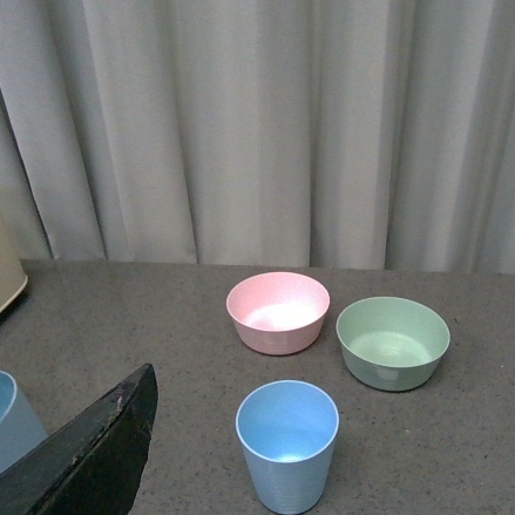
Right now, the cup seen at 289,418 is 316mm from the gripper tips.
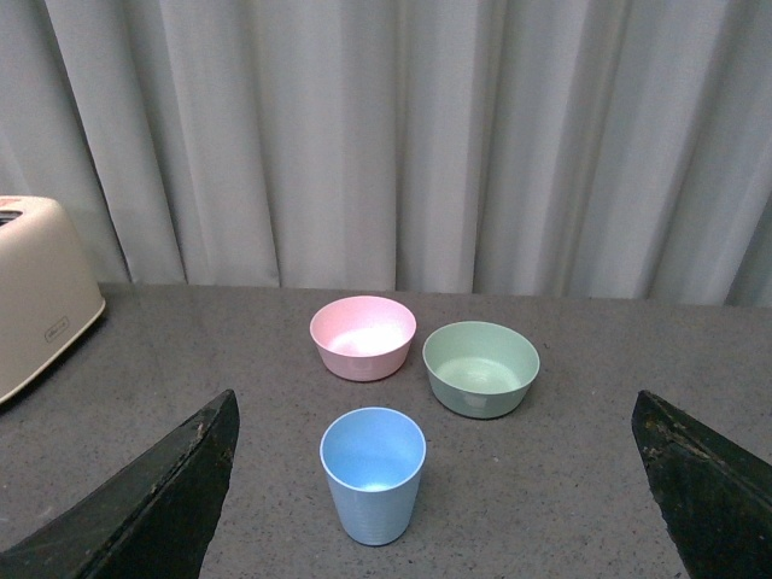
Right now, the cup seen at 374,446 is 317mm from the gripper tips.
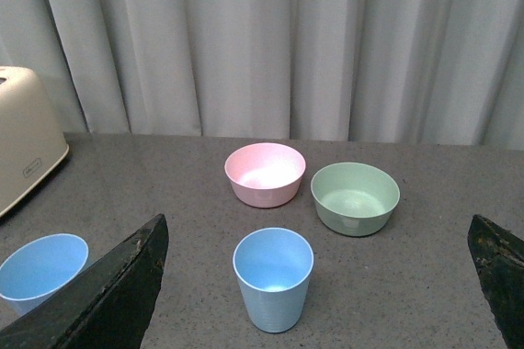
Right now, the cup seen at 273,257 is 317mm from the gripper tips.
